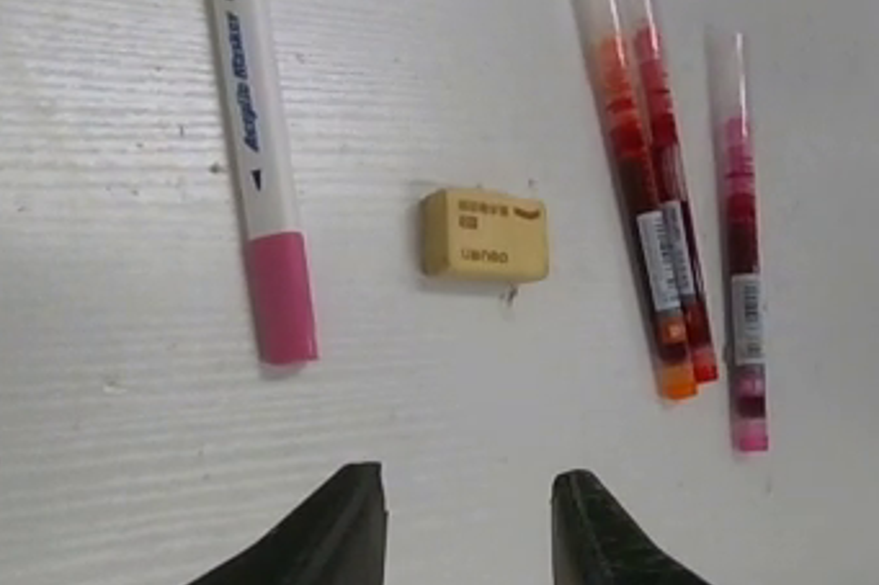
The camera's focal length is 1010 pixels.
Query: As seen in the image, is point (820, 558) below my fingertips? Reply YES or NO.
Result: YES.
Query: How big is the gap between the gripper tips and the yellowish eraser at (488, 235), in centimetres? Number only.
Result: 12.4
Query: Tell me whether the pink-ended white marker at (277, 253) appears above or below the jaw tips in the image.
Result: Above.
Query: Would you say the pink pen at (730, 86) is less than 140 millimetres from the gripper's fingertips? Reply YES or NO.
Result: NO.
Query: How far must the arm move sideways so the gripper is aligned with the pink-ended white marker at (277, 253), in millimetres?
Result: 46 left
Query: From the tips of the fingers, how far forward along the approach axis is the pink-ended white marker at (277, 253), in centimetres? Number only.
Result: 8.8
